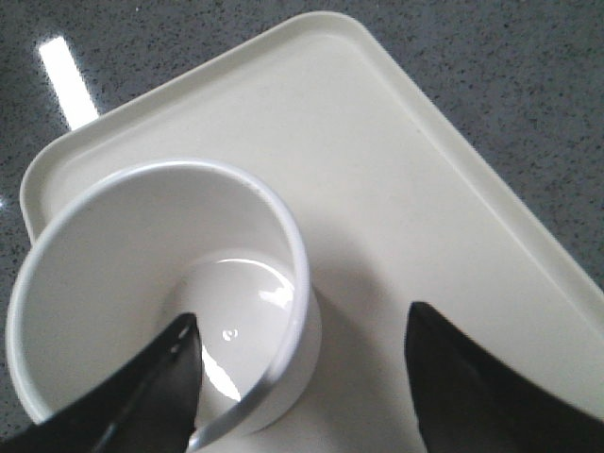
the surface at [35, 337] depth (from camera):
0.153 m.
which farther the surface at [570, 39] vs the surface at [160, 395]:
The surface at [570, 39].
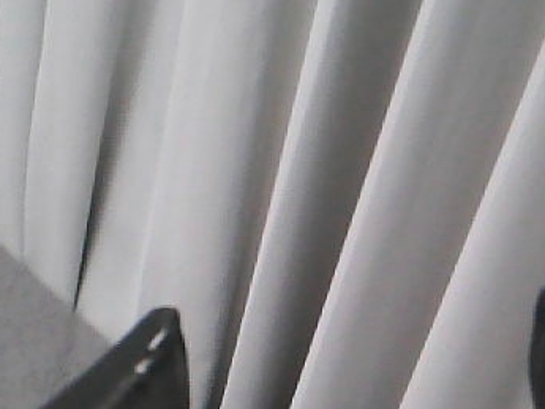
the surface at [280, 7] depth (from camera):
0.603 m.
which farther the surface at [504, 345] vs the surface at [141, 172]:
The surface at [141, 172].
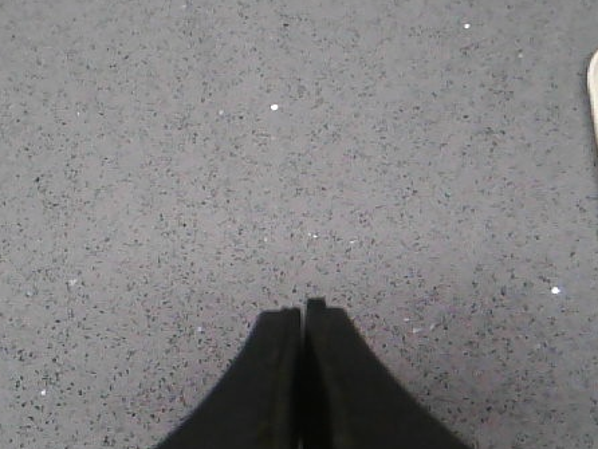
the surface at [368, 35] depth (from camera):
0.445 m.
